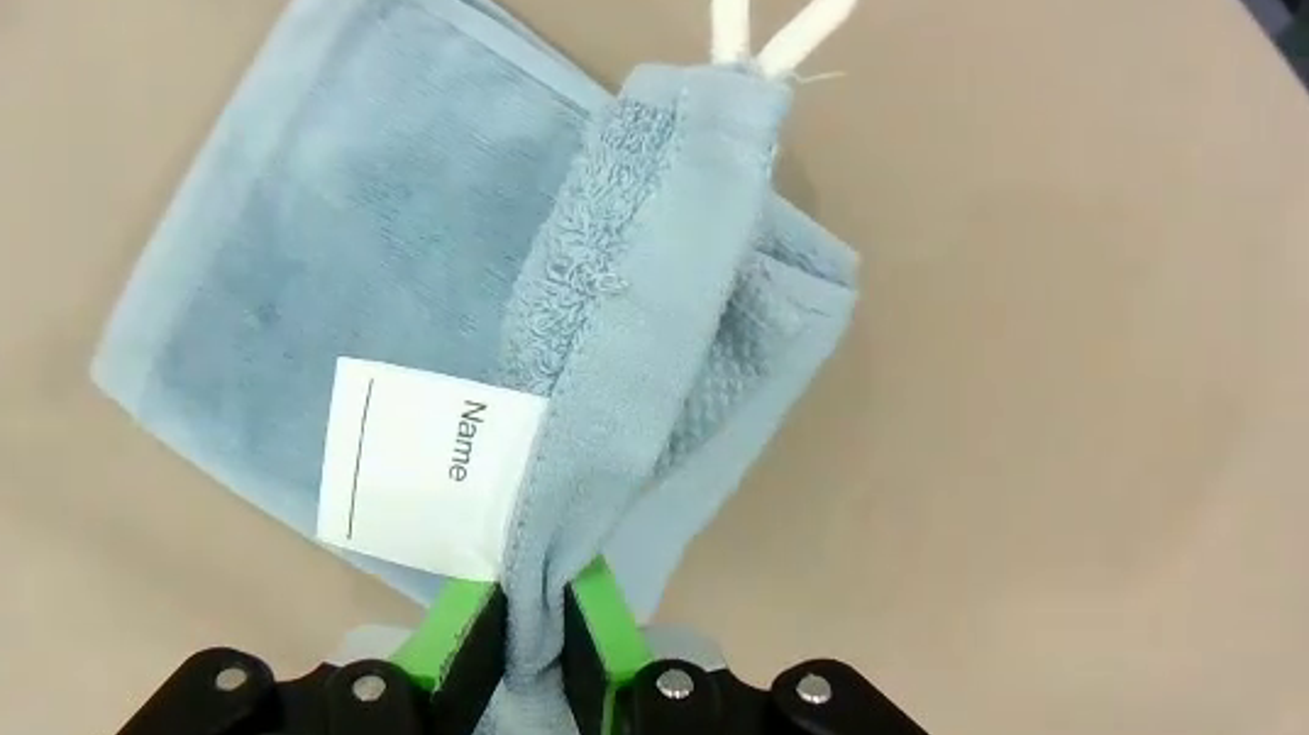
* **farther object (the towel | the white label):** The towel
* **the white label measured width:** 0.028 meters
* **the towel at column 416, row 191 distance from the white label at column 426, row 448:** 0.148 meters
